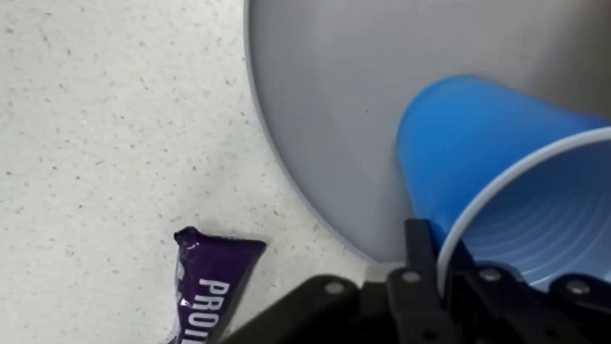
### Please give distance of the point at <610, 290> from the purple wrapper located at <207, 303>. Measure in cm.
21.4 cm

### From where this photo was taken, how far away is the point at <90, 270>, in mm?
319 mm

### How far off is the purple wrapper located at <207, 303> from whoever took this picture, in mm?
284 mm

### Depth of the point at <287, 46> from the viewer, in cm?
25.4 cm

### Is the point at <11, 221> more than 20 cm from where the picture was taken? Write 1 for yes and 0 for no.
1

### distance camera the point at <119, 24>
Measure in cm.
27.1 cm

